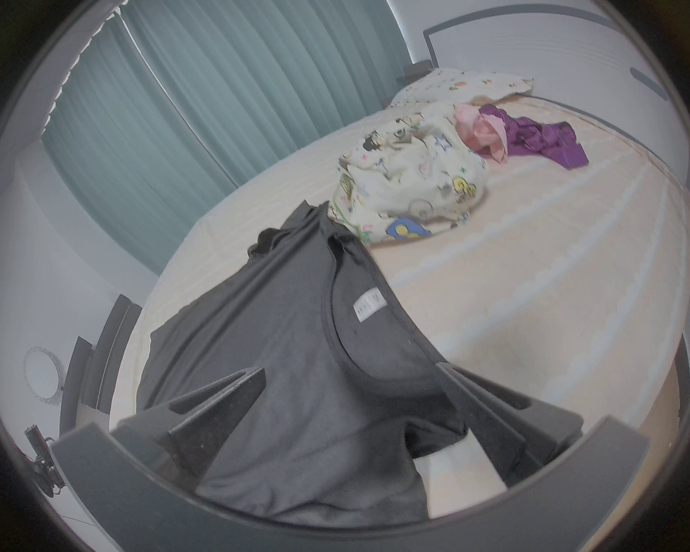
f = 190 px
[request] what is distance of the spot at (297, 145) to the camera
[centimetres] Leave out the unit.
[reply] 125.0
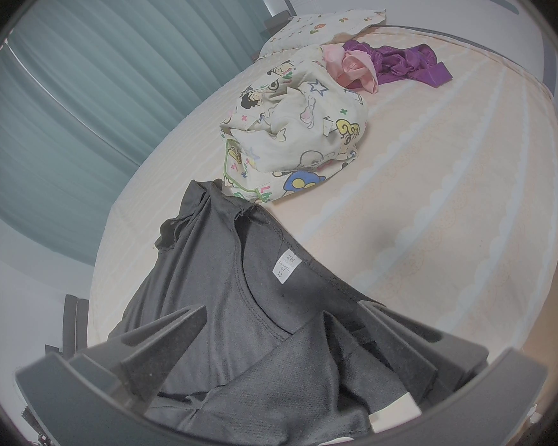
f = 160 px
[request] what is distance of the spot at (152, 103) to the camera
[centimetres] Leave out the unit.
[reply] 91.0
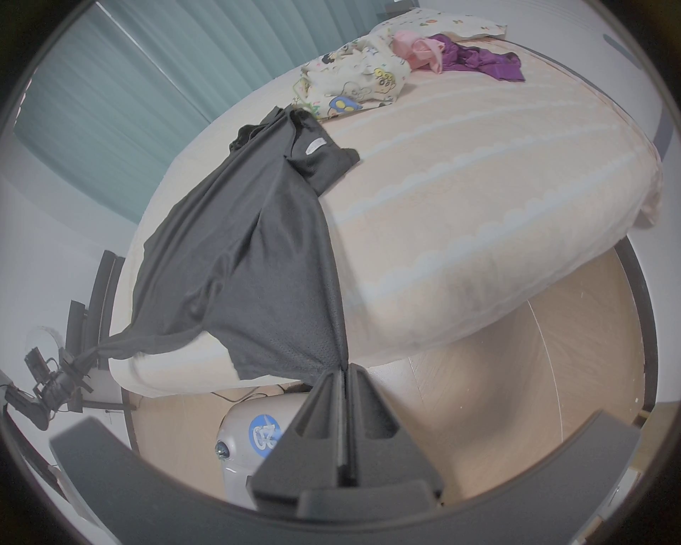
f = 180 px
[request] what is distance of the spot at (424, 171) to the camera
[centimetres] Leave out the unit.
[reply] 15.5
